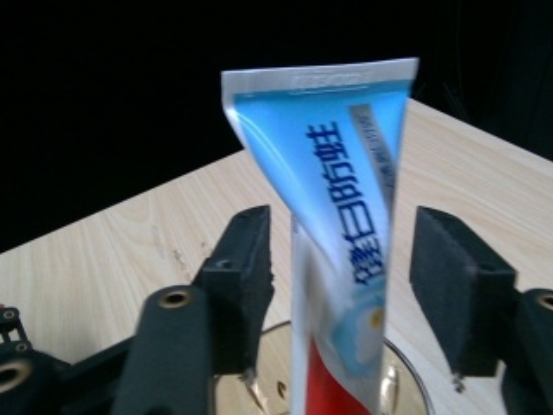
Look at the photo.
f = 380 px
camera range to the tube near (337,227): 93 mm
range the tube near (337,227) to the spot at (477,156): 327 mm
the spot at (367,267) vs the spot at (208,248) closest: the spot at (367,267)
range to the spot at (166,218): 373 mm
